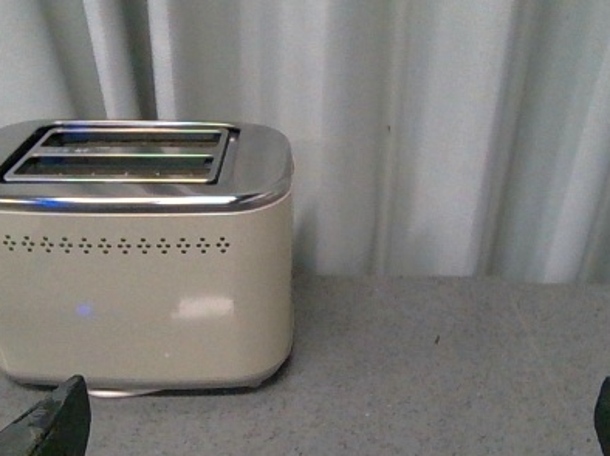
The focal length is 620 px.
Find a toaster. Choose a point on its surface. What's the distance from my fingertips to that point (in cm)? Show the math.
Where the fingertips would meet: at (327, 393), depth ~ 10.0 cm
Toaster: at (126, 246), depth ~ 41.8 cm
Ahead = object depth - fingertip depth = 41.8 - 10.0 = 31.8 cm
Right of the fingertips ~ -11.2 cm
Down from the fingertips ~ -2.8 cm
Straight-line distance = sqrt(ahead**2 + right**2 + down**2) = sqrt(31.8**2 + (-11.2)**2 + (-2.8)**2) = 33.8 cm
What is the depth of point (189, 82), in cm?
58.7
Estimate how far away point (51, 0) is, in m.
0.547
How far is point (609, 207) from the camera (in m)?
0.634
